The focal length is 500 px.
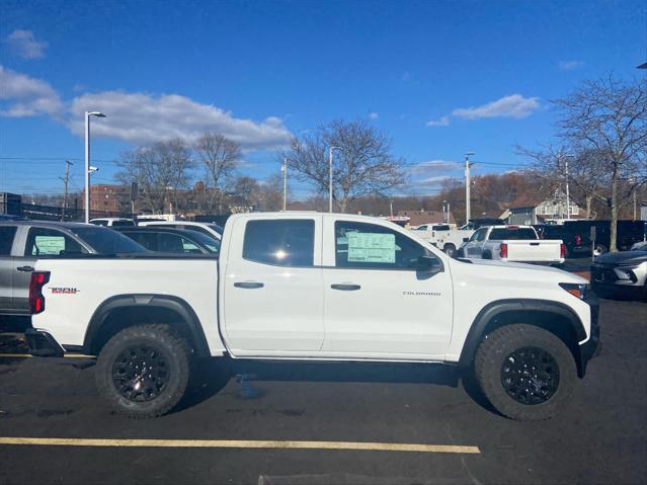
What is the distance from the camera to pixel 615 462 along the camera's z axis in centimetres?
401

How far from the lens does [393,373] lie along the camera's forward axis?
6.24 meters

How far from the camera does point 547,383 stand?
189 inches

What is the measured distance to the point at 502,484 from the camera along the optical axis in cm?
368

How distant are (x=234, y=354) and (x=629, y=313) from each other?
8.90 m

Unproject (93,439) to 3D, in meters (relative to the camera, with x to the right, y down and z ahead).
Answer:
(-2.02, 1.73, 4.41)

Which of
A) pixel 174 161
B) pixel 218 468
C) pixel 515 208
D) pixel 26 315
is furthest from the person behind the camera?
pixel 515 208

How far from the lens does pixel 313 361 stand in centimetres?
499

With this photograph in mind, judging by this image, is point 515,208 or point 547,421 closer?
point 547,421

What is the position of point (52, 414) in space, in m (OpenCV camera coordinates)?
(-2.70, 1.71, 4.98)

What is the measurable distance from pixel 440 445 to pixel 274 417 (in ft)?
5.23

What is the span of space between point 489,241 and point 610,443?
13.4m

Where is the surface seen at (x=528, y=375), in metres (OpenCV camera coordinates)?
(1.96, 1.27, 4.82)

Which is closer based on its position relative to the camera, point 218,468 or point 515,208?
point 218,468

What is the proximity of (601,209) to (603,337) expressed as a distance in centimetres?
3522

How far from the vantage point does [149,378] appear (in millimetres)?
4917

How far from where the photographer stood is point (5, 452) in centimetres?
418

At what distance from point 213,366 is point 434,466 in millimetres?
3289

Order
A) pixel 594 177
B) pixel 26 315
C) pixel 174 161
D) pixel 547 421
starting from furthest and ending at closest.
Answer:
pixel 174 161
pixel 594 177
pixel 26 315
pixel 547 421

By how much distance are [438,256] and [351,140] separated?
22.7m

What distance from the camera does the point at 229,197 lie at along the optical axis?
52.1 m

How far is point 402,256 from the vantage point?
5021 millimetres

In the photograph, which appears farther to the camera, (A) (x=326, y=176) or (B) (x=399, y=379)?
(A) (x=326, y=176)
